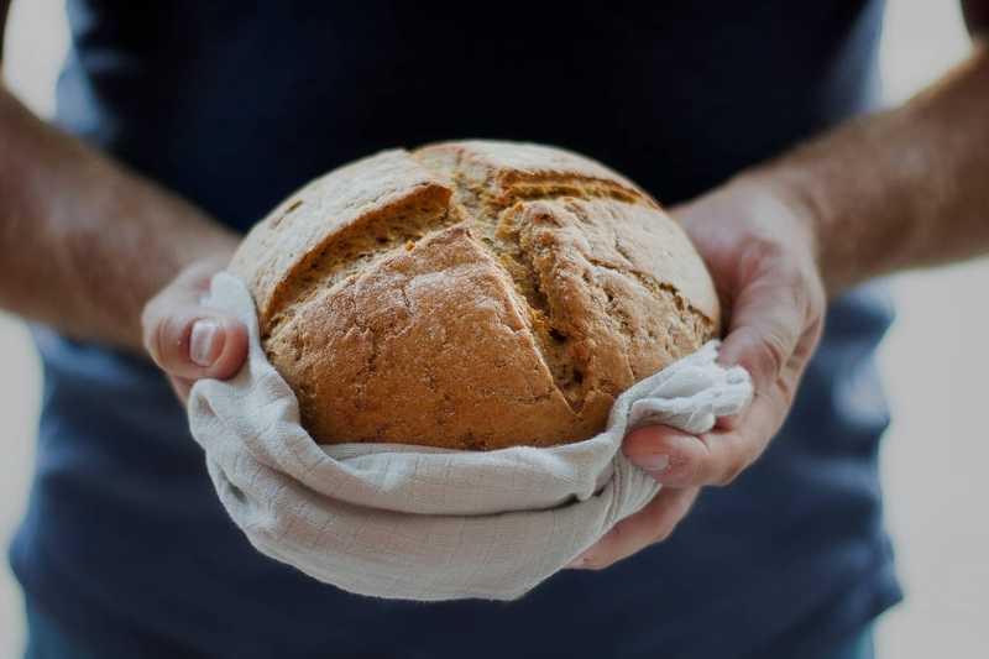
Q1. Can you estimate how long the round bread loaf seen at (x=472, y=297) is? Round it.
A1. 0.20 m

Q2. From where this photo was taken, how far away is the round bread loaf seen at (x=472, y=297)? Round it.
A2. 0.71 m

